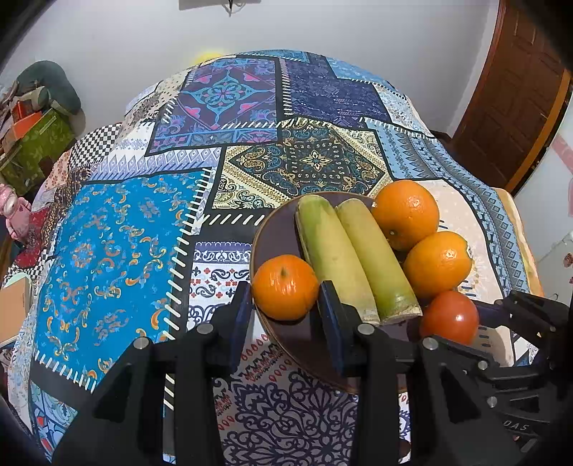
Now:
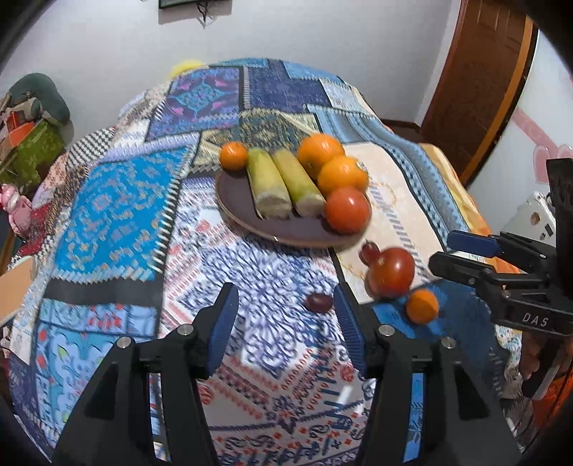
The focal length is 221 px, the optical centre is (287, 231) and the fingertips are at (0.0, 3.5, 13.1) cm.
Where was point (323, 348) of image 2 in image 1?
out of view
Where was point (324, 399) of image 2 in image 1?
out of view
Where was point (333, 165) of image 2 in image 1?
[434, 248]
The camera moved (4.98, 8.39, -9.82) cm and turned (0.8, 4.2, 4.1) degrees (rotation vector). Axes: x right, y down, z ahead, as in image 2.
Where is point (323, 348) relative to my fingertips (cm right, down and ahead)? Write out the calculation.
Match in image 1: out of view, so can't triangulate
Depth by eye ≈ 15.3 cm
Right of the camera ≈ 2.8 cm
Down from the camera ≈ 9.2 cm
From the fingertips = (right, down, depth) - fingertips = (2.8, 9.2, 15.3) - (0.0, 3.5, 13.1) = (2.8, 5.7, 2.2) cm
Between the fingers? no
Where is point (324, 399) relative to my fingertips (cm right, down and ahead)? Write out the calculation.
Match in image 1: out of view, so can't triangulate
Depth by eye ≈ 12.2 cm
Right of the camera ≈ 2.7 cm
Down from the camera ≈ 12.0 cm
From the fingertips = (right, down, depth) - fingertips = (2.7, 12.0, 12.2) - (0.0, 3.5, 13.1) = (2.7, 8.5, -0.9) cm
Between the fingers? no
